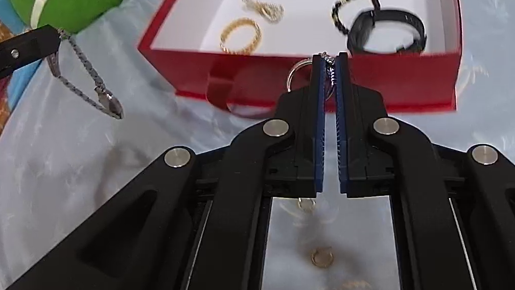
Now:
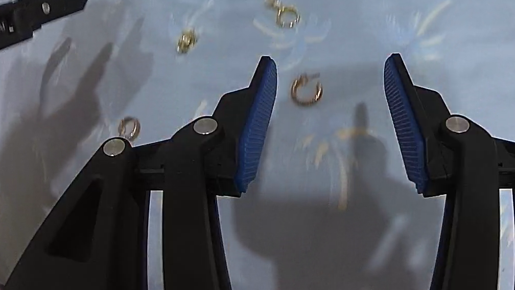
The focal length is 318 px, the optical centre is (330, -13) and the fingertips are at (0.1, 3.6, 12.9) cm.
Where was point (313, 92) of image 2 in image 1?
[326, 259]
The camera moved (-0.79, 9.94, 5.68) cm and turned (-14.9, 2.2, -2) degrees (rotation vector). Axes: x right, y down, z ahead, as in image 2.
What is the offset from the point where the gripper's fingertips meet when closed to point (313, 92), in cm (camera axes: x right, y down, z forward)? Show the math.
Same point in image 1: (326, 259)
Lens distortion: too large to triangulate
Estimated depth: about 17.2 cm
Right of the camera: about -0.9 cm
Down from the camera: about 5.9 cm
From the fingertips = (right, down, depth) - fingertips = (-0.9, 5.9, 17.2) - (0.1, 3.6, 12.9) = (-1.0, 2.3, 4.3) cm
If I closed now, would that point be between the fingertips? no
